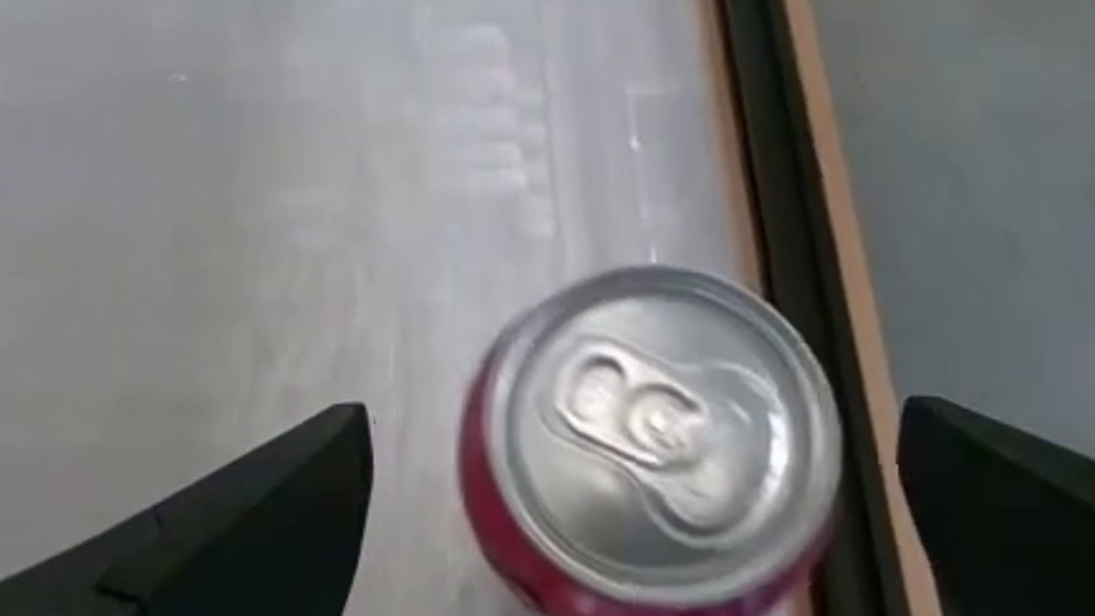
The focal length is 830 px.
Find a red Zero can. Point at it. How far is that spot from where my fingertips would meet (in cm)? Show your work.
Where the fingertips would meet: at (633, 453), depth ≈ 10.9 cm
Red Zero can: at (647, 425), depth ≈ 13.5 cm
Forward = object depth − fingertip depth = 13.5 − 10.9 = 2.6 cm
Right of the fingertips ≈ 0.5 cm
Down from the fingertips ≈ 0.0 cm
Straight-line distance = √(forward² + right² + down²) = √(2.6² + 0.5² + 0.0²) = 2.6 cm
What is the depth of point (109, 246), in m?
0.279
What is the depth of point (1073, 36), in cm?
139.4
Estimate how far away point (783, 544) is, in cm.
12.8
